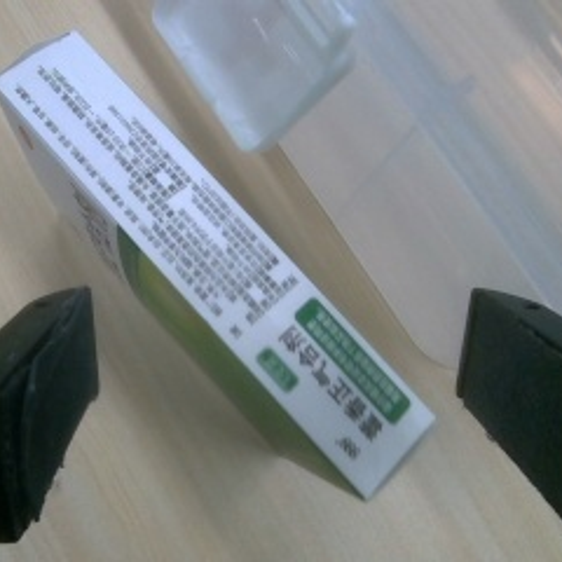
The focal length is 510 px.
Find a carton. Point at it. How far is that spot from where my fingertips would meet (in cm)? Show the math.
Where the fingertips would meet: pixel (270, 319), depth ≈ 11.2 cm
Carton: pixel (204, 270), depth ≈ 12.0 cm
Forward = object depth - fingertip depth = 12.0 - 11.2 = 0.8 cm
Right of the fingertips ≈ -1.5 cm
Down from the fingertips ≈ -1.1 cm
Total distance = √(forward² + right² + down²) = √(0.8² + (-1.5)² + (-1.1)²) = 2.0 cm
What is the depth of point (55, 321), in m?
0.083
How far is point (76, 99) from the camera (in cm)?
12.3
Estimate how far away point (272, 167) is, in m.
0.238
